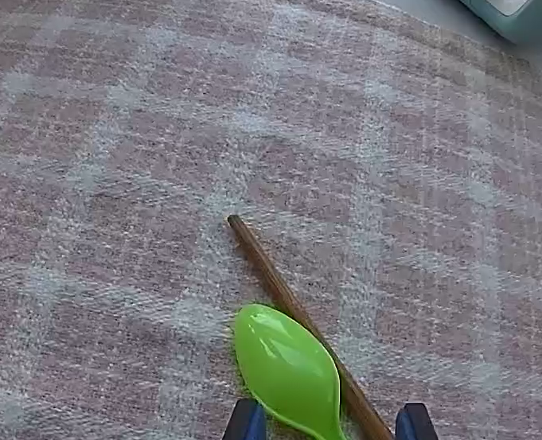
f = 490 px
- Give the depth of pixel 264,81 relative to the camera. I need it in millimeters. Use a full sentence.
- The distance from the camera to pixel 264,81 is 194 millimeters.
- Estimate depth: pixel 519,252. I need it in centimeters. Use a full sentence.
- Pixel 519,252 sits 17.7 centimeters from the camera.
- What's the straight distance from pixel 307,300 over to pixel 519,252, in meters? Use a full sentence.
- Pixel 307,300 and pixel 519,252 are 0.091 meters apart.
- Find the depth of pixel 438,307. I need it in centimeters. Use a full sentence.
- Pixel 438,307 appears at a camera distance of 15.8 centimeters.
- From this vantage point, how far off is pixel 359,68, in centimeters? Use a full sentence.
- Pixel 359,68 has a depth from the camera of 21.0 centimeters.
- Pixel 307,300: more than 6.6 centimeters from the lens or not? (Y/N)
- Y
